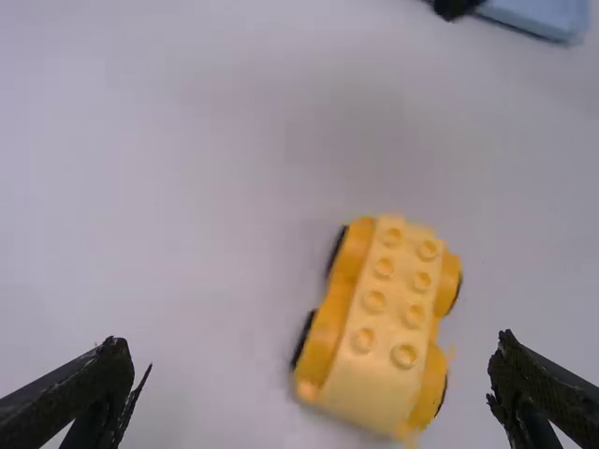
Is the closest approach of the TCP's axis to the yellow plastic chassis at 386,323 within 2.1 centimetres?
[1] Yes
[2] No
2
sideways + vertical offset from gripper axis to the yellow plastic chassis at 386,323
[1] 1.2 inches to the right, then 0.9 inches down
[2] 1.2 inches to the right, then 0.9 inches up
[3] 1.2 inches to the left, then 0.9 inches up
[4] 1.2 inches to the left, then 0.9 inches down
1
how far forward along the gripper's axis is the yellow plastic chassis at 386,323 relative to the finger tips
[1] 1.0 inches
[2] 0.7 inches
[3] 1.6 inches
3
